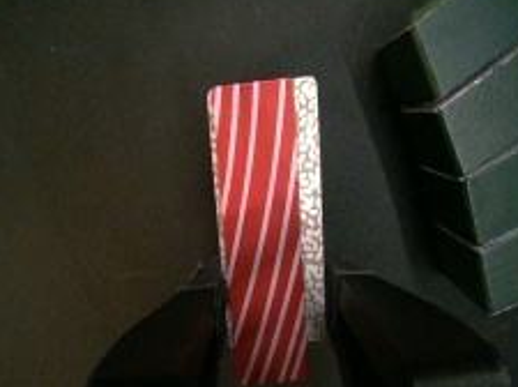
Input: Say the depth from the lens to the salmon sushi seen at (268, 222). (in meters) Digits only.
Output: 0.116
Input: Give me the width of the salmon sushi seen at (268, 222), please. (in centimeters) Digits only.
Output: 3.3
